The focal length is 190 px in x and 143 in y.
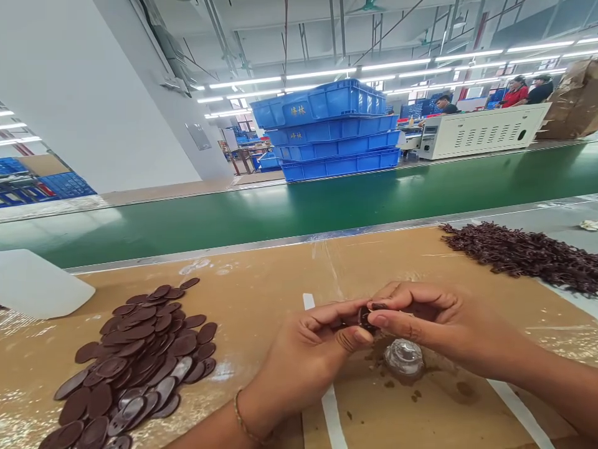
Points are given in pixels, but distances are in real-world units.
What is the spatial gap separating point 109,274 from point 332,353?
1.820ft

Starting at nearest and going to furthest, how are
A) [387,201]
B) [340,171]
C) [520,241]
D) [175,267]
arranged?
[520,241], [175,267], [340,171], [387,201]

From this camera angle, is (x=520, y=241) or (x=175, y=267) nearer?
(x=520, y=241)

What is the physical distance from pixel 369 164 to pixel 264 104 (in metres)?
0.574

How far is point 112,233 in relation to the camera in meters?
1.691

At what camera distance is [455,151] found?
0.972 meters

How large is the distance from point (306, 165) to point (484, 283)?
2.840 feet

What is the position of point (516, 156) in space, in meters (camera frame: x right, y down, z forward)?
(1.302, -0.536, 1.071)

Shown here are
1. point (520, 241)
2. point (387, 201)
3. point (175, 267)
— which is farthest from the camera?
point (387, 201)

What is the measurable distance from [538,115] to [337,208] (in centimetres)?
115.5

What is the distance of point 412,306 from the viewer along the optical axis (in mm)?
191

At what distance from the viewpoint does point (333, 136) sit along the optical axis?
776mm

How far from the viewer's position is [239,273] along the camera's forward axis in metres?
0.395

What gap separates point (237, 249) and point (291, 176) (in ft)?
2.170

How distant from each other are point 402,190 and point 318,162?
636 mm

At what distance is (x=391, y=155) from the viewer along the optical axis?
96.1 cm

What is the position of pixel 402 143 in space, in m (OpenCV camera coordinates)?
(0.613, -0.628, 1.109)

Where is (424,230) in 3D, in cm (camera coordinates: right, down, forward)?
(28.3, 1.7, 41.8)

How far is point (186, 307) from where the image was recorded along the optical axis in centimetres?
34.2

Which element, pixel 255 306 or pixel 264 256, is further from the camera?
pixel 264 256

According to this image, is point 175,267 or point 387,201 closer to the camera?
point 175,267

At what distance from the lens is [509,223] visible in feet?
1.305

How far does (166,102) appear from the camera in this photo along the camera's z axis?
122.5 cm
